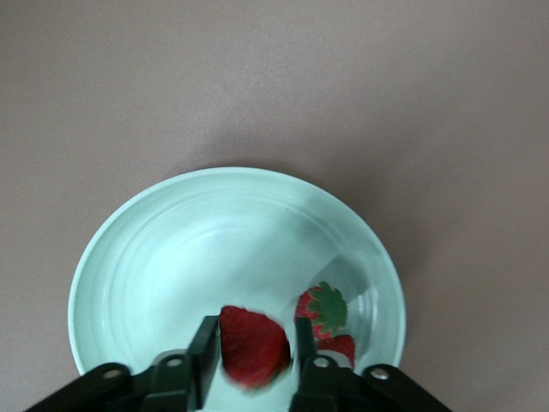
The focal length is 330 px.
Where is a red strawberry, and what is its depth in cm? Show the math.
Position in the image: (254, 342)
Edge pixels: (252, 312), (258, 387)
Size in pixels = √((258 - 252)² + (387 - 312)²) = 75 px
Actual size ≈ 3.0 cm
Depth = focal length · actual size / size in pixels = 330 · 3.0 / 75 = 13.2 cm
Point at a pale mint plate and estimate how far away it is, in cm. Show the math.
Position in the image: (210, 239)
Edge pixels: (75, 271), (393, 268)
Size in pixels = √((393 - 75)² + (271 - 268)²) = 318 px
Actual size ≈ 18.1 cm
Depth = focal length · actual size / size in pixels = 330 · 18.1 / 318 = 18.8 cm
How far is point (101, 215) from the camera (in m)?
0.21
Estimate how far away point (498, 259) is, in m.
0.21
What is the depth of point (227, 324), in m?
0.14
